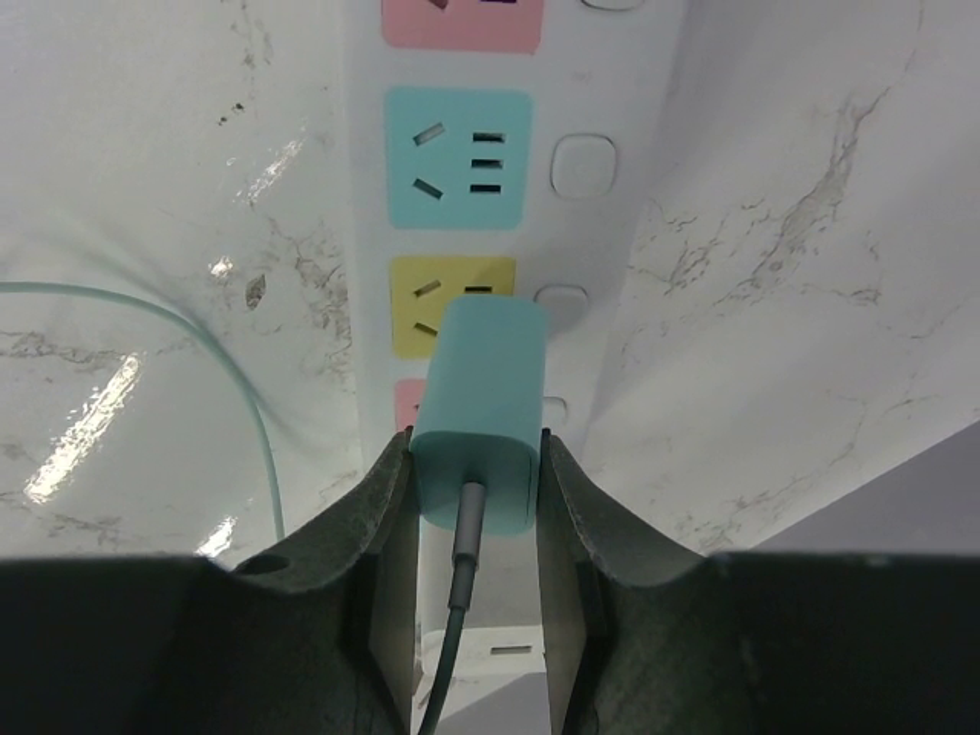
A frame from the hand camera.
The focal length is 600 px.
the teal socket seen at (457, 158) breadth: 3.4 centimetres
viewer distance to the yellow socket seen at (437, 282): 16.4 centimetres
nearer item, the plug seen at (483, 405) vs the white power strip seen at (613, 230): the plug
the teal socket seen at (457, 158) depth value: 14.4 centimetres
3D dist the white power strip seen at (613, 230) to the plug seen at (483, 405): 6.3 centimetres
